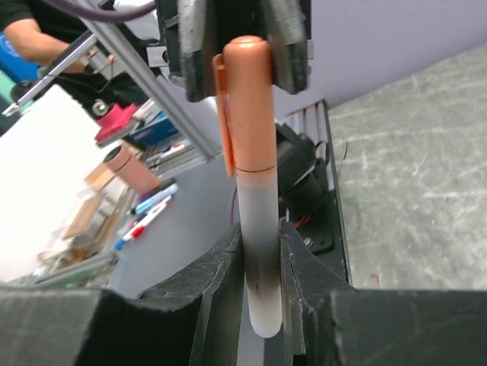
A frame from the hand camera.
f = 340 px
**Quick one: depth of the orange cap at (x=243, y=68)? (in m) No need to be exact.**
0.09 meters.

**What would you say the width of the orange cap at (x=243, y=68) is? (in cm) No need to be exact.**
2 centimeters.

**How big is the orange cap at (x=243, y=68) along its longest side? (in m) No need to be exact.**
0.04 meters.

